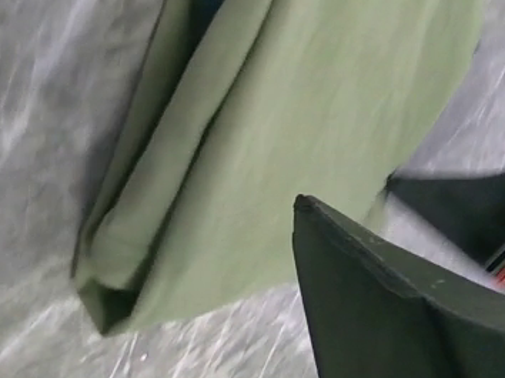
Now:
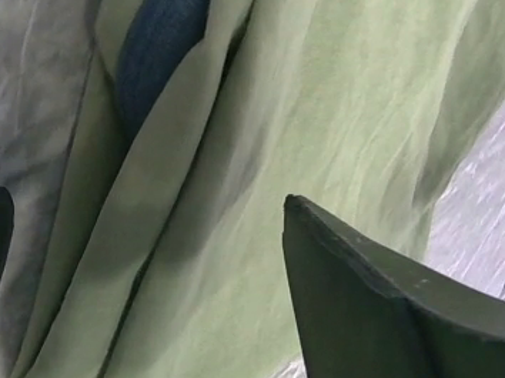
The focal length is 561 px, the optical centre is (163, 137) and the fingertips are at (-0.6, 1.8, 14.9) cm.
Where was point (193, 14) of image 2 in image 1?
out of view
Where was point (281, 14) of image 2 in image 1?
out of view
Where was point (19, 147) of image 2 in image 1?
[120, 23]
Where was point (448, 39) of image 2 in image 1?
[423, 12]
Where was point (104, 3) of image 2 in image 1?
out of view
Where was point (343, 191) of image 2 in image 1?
[341, 124]
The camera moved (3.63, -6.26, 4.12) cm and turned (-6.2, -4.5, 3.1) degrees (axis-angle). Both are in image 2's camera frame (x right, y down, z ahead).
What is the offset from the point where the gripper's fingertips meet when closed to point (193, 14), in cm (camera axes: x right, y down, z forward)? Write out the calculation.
Match in image 1: out of view, so can't triangulate
Depth by eye: about 12.9 cm
Right of the camera = (x - centre x) * depth / focal length = (193 - 163) * 12.9 / 561 = 0.7 cm
Down from the camera = (y - centre y) * depth / focal length = (14 - 137) * 12.9 / 561 = -2.8 cm
From the fingertips = (right, down, depth) - fingertips = (0.7, -2.8, 12.9) - (-0.6, 1.8, 14.9) = (1.3, -4.6, -2.0) cm
Between the fingers? no
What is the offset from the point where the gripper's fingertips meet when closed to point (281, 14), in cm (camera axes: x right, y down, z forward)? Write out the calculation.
Match in image 1: out of view, so can't triangulate
Depth by eye: about 13.1 cm
Right of the camera = (x - centre x) * depth / focal length = (281 - 163) * 13.1 / 561 = 2.8 cm
Down from the camera = (y - centre y) * depth / focal length = (14 - 137) * 13.1 / 561 = -2.9 cm
From the fingertips = (right, down, depth) - fingertips = (2.8, -2.9, 13.1) - (-0.6, 1.8, 14.9) = (3.4, -4.7, -1.8) cm
Between the fingers? no
